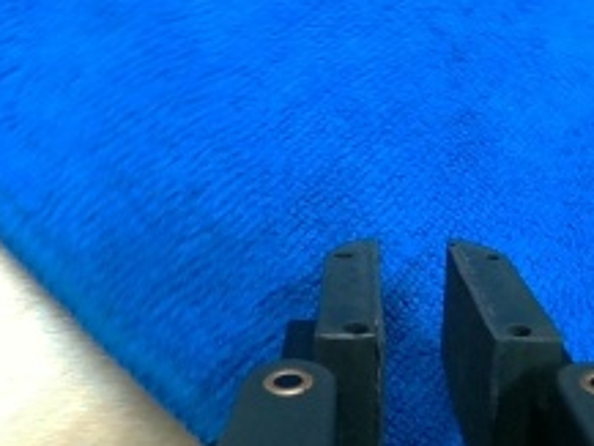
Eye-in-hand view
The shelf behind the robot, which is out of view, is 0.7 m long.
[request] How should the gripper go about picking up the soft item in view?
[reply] Pinch a fold or an edge of the fabric between the fingers and lift it gently.
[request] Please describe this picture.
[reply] A dark two-fingered gripper is over a bright blue, fuzzy cloth, with a pale surface showing at the lower left.
[request] Give me the depth of the blue cloth at (458,94). In centimeters, please. Roughly is fine.
[reply] 16 centimetres
[request] Is point (80,129) more remote from the camera than point (247,94)? Write 1 for yes and 0 for no.
[reply] 0
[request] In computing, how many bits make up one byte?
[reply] Eight bits
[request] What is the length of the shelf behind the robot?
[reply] The shelf is 0.7 m long.
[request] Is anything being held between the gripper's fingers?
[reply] No, the fingers are apart with nothing held between them.
